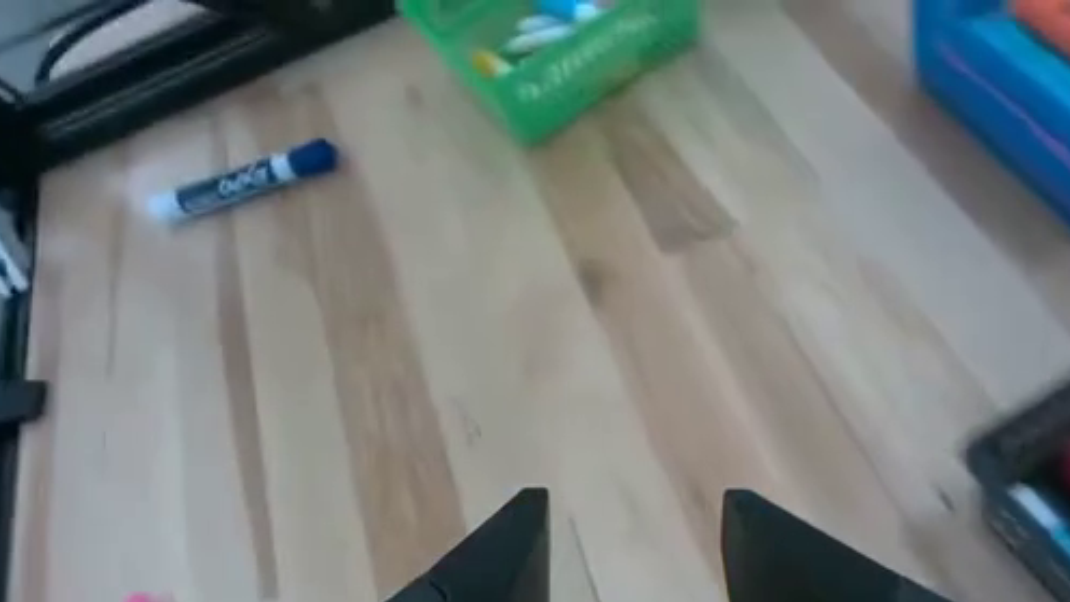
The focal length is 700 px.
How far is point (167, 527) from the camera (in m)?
0.336
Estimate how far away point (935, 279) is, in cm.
30.7
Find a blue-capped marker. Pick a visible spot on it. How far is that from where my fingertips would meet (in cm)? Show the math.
Where the fingertips would meet: at (636, 510), depth ≈ 10.9 cm
Blue-capped marker: at (247, 178), depth ≈ 42.0 cm
Ahead = object depth - fingertip depth = 42.0 - 10.9 = 31.1 cm
Right of the fingertips ≈ -20.5 cm
Down from the fingertips ≈ -14.7 cm
Total distance = √(ahead² + right² + down²) = √(31.1² + (-20.5)² + (-14.7)²) = 40.0 cm
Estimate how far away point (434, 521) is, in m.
0.307
